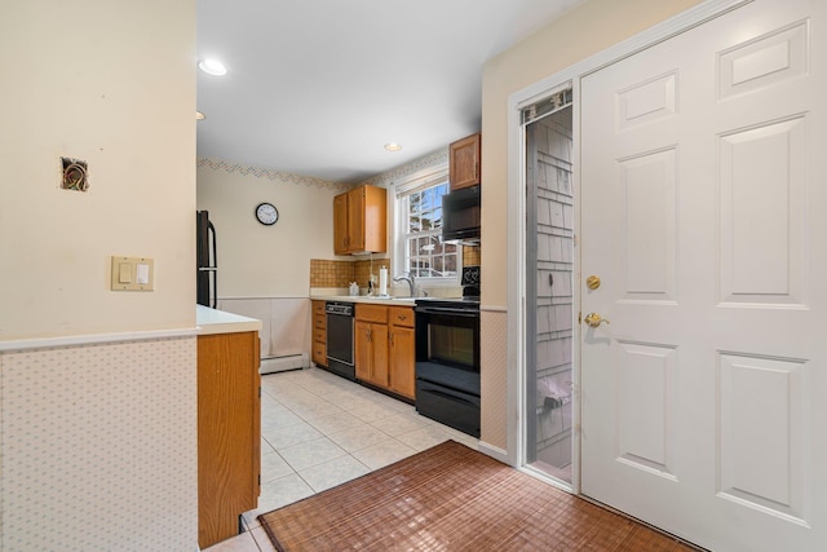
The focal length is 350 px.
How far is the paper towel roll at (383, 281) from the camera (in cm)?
418.4
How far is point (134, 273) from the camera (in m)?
1.209
